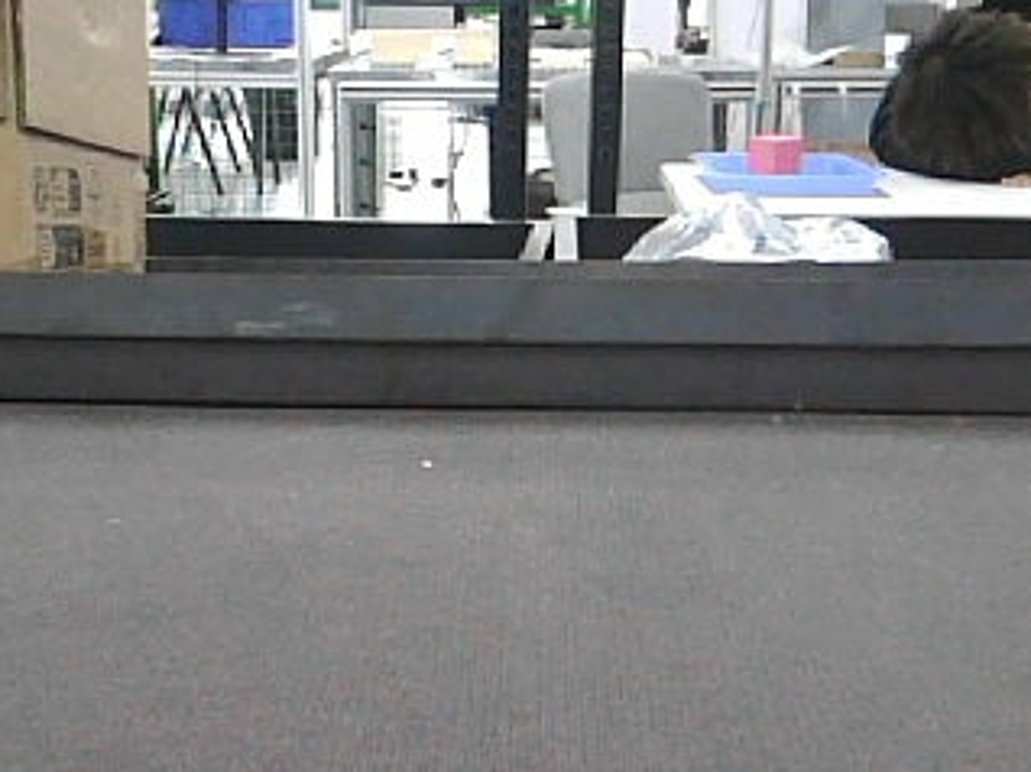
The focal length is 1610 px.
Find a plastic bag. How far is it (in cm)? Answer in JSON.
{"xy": [734, 228], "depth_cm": 155.5}
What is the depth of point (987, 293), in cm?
86.8
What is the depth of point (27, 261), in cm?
93.7
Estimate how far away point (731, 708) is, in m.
0.542
